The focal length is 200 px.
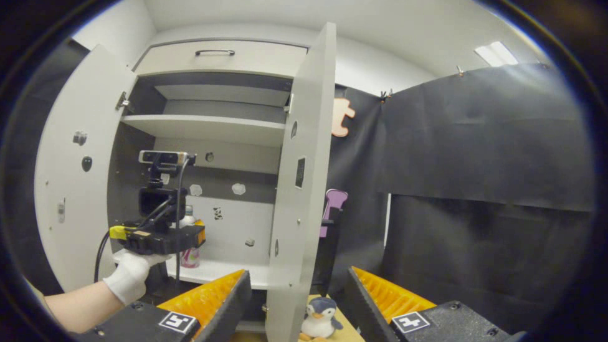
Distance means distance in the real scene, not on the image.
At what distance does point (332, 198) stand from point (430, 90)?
882 millimetres

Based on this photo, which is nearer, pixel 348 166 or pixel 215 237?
pixel 215 237

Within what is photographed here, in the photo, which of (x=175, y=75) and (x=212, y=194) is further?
(x=212, y=194)

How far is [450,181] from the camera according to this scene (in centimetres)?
69.5

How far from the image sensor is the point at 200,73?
0.415m

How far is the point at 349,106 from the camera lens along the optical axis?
1.092 meters

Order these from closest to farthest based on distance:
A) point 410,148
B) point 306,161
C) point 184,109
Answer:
point 306,161 → point 184,109 → point 410,148

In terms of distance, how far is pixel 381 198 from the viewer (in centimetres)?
108.6

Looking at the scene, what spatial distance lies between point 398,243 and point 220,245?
2.879 ft

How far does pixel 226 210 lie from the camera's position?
2.048ft

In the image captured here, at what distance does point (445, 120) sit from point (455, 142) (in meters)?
0.138

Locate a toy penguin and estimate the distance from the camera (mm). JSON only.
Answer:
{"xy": [319, 320], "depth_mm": 485}

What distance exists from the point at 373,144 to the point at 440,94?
0.531 meters

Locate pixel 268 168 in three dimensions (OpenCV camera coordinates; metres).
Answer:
(-0.120, -0.011, 0.676)

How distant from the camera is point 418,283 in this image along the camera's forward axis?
72.4cm

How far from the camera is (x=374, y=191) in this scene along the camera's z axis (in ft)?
3.544

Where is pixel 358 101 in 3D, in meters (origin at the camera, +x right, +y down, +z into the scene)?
(0.330, -0.482, 1.113)

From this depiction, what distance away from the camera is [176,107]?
1.921 feet
